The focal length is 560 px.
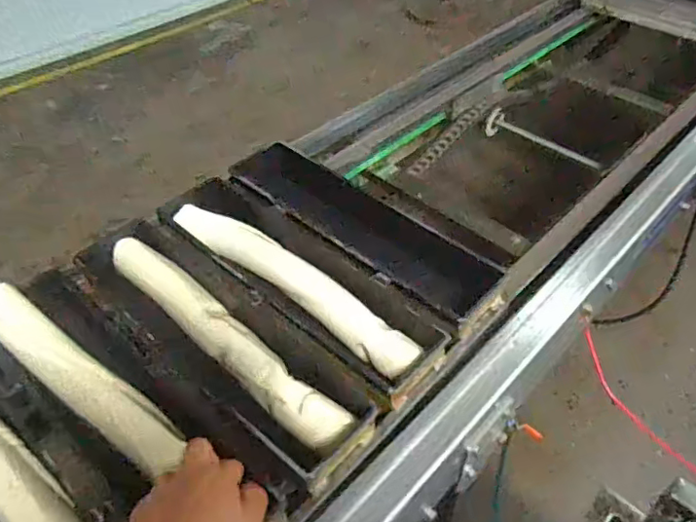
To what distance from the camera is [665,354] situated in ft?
5.029

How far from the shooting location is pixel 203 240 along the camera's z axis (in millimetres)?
669

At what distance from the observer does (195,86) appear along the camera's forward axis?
257.1cm

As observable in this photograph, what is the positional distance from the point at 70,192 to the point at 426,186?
1.595 m

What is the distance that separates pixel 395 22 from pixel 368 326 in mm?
2487

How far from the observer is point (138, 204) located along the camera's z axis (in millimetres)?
2222

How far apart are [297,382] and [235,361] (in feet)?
0.227

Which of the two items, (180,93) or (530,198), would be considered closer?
(530,198)

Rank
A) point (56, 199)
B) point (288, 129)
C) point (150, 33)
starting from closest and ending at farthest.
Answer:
point (56, 199), point (150, 33), point (288, 129)

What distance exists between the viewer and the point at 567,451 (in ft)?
4.618

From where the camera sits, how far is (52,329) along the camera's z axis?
1.916ft

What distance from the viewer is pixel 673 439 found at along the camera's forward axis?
145.7 cm

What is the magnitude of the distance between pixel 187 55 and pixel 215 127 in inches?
12.84

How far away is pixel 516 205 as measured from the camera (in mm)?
2175

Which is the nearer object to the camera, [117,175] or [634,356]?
[634,356]

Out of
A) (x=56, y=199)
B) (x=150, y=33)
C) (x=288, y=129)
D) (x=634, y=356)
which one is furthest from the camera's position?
(x=288, y=129)

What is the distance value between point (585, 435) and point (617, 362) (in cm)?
26.1

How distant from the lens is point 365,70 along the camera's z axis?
110.31 inches

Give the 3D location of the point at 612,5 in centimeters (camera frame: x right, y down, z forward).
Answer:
(57.9, -55.9, 120.9)

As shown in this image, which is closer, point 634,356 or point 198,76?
point 634,356

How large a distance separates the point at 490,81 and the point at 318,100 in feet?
5.772

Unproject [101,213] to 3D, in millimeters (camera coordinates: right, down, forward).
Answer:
(-929, -178, 2171)

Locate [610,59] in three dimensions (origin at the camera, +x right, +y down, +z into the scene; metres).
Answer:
(0.690, -0.527, 1.451)
